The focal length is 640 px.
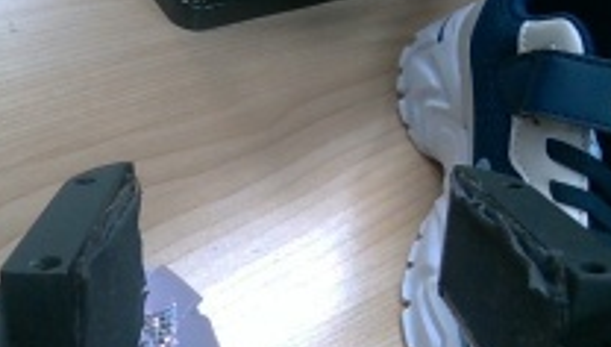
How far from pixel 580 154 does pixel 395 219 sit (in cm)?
7.9

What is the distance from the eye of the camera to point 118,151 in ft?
0.789

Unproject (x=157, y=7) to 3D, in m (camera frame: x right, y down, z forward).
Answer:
(-0.069, -0.077, 0.297)

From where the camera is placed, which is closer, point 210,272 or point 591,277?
point 591,277

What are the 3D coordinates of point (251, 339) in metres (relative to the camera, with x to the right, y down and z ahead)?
(-0.018, 0.056, 0.211)

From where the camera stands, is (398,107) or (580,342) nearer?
(580,342)

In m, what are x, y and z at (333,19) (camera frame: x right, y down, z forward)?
(0.013, -0.078, 0.334)

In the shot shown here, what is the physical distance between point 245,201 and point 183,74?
0.224 ft

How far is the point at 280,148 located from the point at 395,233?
58mm

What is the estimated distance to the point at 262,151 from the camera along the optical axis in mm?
264

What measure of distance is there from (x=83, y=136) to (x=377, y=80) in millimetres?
144

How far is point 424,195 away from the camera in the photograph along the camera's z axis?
278 millimetres

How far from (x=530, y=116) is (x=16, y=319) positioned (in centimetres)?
17.9

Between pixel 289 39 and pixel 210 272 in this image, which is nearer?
pixel 210 272

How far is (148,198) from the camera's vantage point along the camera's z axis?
0.761ft

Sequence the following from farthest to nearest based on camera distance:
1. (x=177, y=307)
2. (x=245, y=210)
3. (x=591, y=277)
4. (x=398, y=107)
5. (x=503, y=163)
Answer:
(x=398, y=107) → (x=245, y=210) → (x=503, y=163) → (x=177, y=307) → (x=591, y=277)

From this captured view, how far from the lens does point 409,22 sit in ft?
1.161

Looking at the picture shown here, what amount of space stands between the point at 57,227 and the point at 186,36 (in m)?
0.219

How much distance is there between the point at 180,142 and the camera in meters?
0.253

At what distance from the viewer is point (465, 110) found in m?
0.259

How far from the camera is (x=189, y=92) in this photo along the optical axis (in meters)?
0.271

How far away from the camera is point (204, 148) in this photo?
25.5cm

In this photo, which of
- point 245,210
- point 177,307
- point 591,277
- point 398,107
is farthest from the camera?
point 398,107
